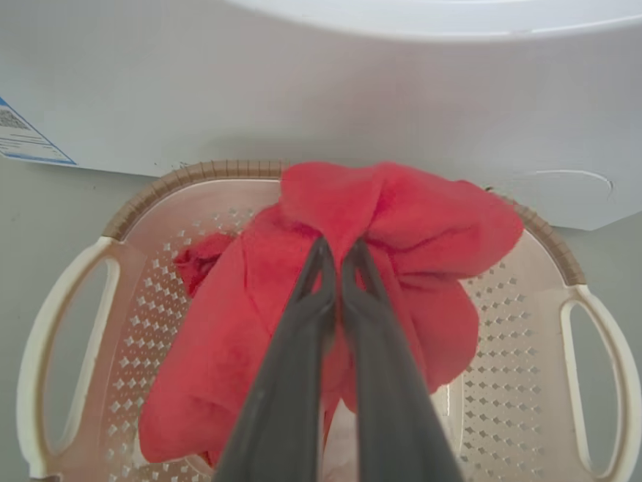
Q1. Length of the straight line joining the point at <294, 98> and the point at <485, 113> (inches)? Roughly is fine. Digits only.
A1. 5

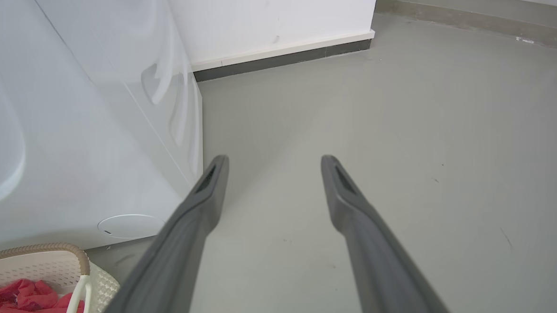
Q2. Length of the straight line joining the point at <330, 42> and the point at <411, 26> (inches)? Roughly is fine. Digits only.
A2. 18

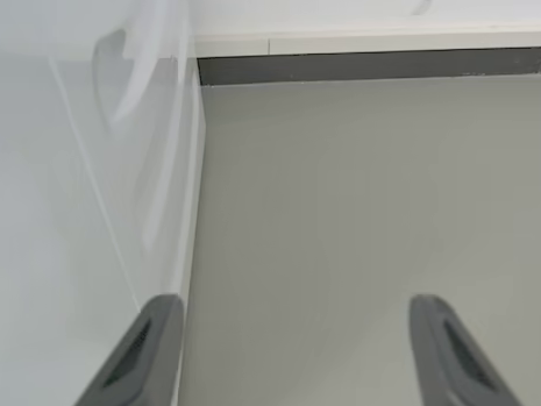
Q3. Length of the straight line joining the point at <52, 159> and the point at <233, 283> (inches)? Roughly is fine. Digits only.
A3. 15

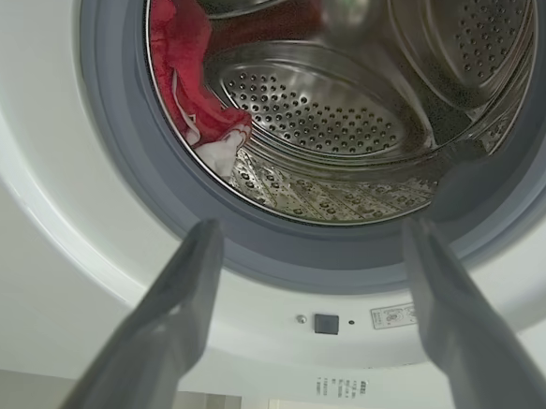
Q4. Length of the straight line joining the point at <13, 178> and the point at <405, 396> (inches)? Roughly is fine. Digits only.
A4. 15

